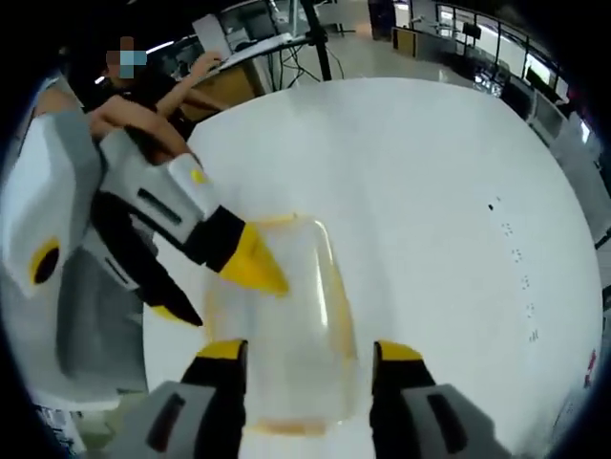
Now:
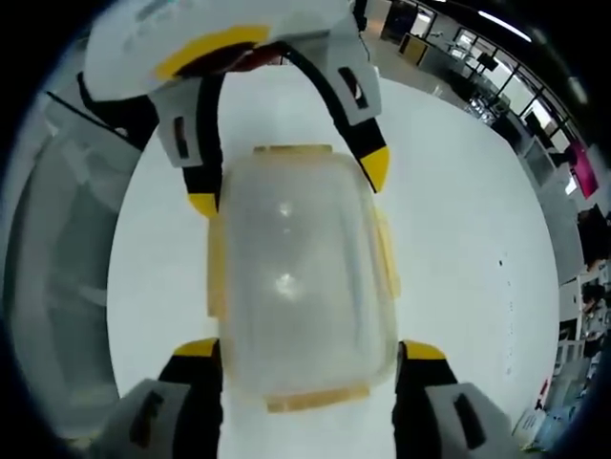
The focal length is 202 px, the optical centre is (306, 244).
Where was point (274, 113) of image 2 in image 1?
[255, 135]
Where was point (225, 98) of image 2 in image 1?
[222, 133]
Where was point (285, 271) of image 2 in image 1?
hidden
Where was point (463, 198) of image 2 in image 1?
[430, 154]
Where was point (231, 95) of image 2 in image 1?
[226, 129]
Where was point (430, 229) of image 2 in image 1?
[384, 186]
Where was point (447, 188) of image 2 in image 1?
[408, 150]
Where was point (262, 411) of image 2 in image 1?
hidden
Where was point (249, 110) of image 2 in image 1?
[238, 138]
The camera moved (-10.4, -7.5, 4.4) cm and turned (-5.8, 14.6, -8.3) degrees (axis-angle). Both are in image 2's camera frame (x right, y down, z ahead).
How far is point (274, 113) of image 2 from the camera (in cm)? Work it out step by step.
Same point in image 1: (255, 135)
Lens distortion: too large to triangulate
Depth by eye ≈ 26.1 cm
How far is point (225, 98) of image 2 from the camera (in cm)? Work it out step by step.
Same point in image 1: (222, 133)
Lens distortion: too large to triangulate
Depth by eye ≈ 27.2 cm
